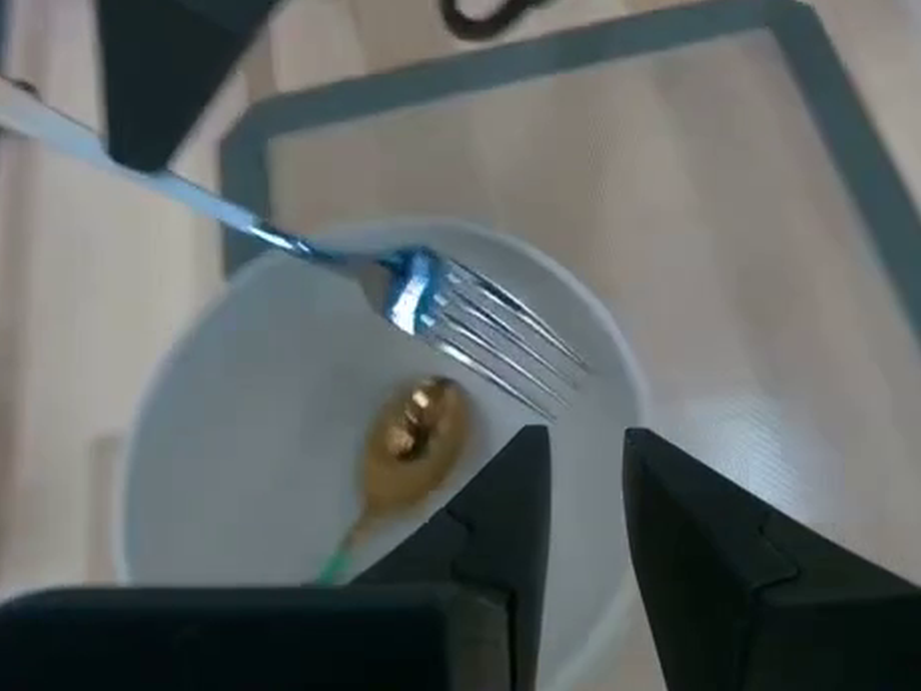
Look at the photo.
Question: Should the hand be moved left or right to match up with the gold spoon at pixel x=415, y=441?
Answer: Left, judging by the image.

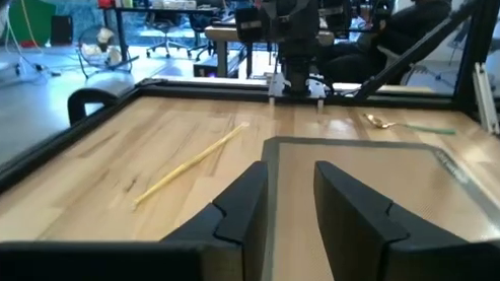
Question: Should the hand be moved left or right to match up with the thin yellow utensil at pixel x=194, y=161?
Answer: Left, judging by the image.

